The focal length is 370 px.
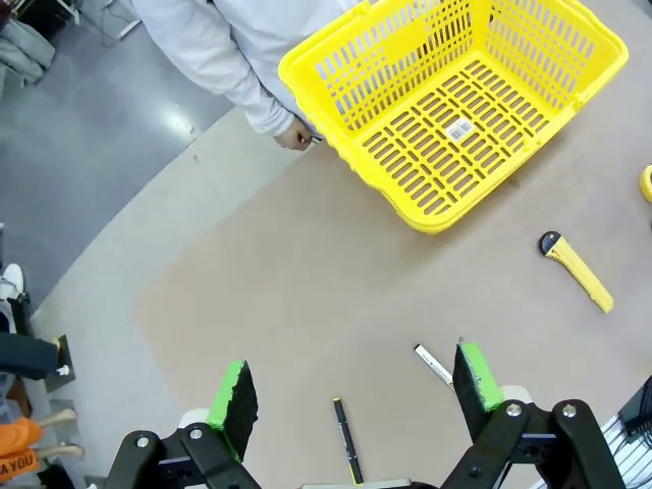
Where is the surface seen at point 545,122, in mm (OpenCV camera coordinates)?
(334, -189, 464)

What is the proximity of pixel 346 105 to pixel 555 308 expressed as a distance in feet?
1.28

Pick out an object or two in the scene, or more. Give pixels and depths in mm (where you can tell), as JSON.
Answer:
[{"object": "marker", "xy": [432, 365], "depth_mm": 439}, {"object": "tape measure", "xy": [646, 182]}]

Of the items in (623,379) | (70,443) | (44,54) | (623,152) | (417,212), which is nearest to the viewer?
(417,212)

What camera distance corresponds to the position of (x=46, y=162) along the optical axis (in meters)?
2.28

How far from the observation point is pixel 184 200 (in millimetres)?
1710

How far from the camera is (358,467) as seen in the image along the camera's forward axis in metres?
0.43

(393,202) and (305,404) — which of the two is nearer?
(393,202)

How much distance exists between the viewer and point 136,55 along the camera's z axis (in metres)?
2.21

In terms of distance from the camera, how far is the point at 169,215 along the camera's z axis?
5.632 feet

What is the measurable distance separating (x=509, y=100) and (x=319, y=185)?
32.4cm

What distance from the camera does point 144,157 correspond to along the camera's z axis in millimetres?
1893

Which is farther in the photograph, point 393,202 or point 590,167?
point 590,167

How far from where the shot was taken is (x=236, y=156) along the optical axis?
5.514ft

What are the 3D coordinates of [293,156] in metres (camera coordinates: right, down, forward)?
(-0.133, -0.406, 1.593)

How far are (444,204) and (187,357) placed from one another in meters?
0.45

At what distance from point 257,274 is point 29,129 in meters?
3.50

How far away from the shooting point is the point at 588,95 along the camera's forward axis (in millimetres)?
274
